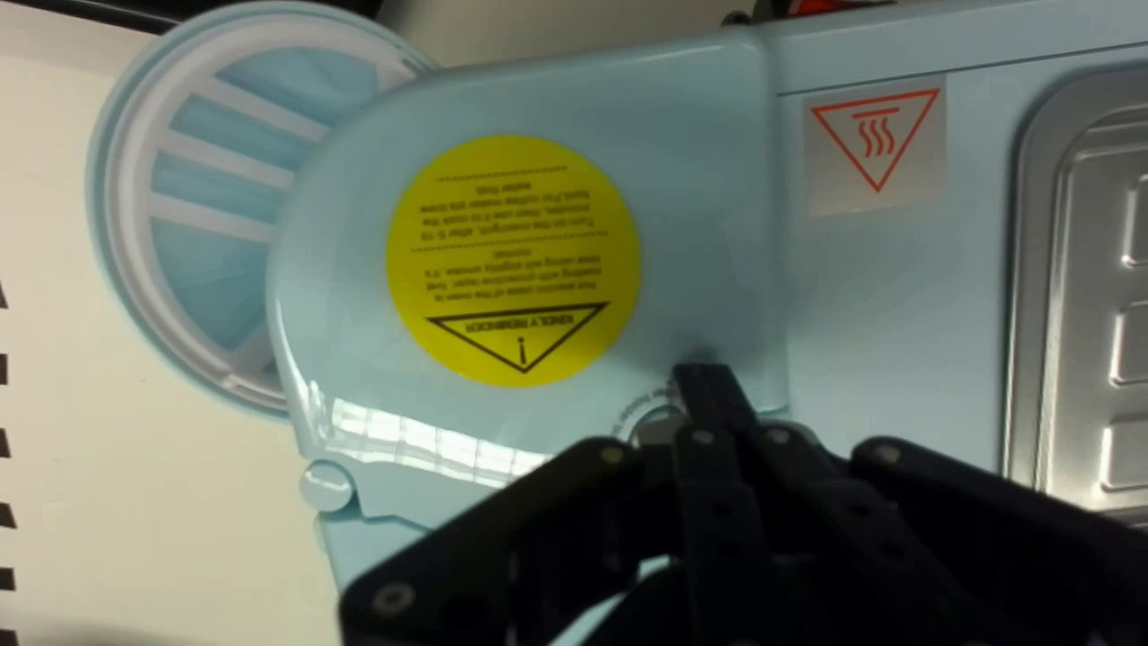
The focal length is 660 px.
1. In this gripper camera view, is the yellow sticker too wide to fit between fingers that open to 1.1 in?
Yes
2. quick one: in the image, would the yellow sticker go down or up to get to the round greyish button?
Down
